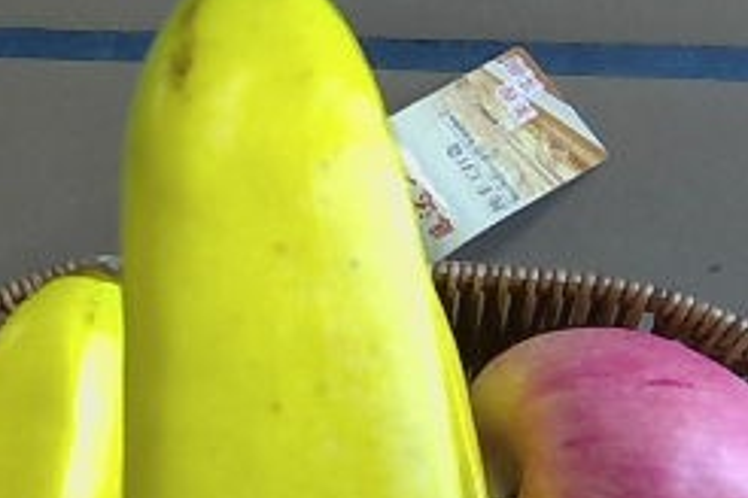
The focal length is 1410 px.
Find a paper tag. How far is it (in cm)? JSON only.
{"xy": [494, 141], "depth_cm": 39.7}
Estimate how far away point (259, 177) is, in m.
0.118
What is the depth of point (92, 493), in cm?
28.9
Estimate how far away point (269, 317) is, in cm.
11.4
